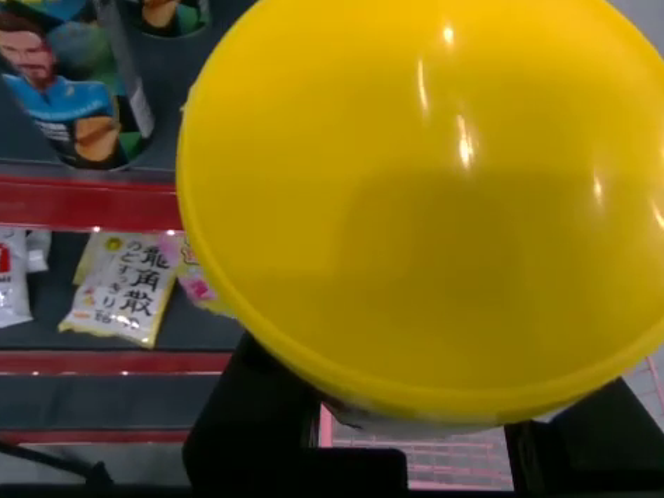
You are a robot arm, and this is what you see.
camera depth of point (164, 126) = 349 mm
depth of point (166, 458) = 1064 mm
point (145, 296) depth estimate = 705 mm
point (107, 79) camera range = 266 mm
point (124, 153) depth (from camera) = 313 mm
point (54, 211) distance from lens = 335 mm
